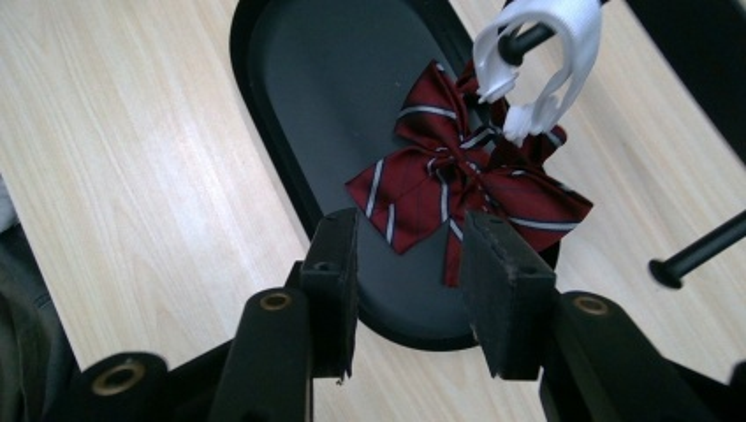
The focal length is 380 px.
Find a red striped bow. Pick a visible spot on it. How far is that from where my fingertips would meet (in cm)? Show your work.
Where the fingertips would meet: pixel (402, 233), depth: about 11.2 cm
Red striped bow: pixel (442, 178), depth: about 26.1 cm
Ahead = object depth - fingertip depth = 26.1 - 11.2 = 14.9 cm
Right of the fingertips: about 3.9 cm
Down from the fingertips: about -2.9 cm
Total distance = sqrt(ahead^2 + right^2 + down^2) = sqrt(14.9^2 + 3.9^2 + (-2.9)^2) = 15.7 cm
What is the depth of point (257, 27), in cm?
29.3
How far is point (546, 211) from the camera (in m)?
0.210
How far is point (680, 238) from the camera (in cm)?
26.7
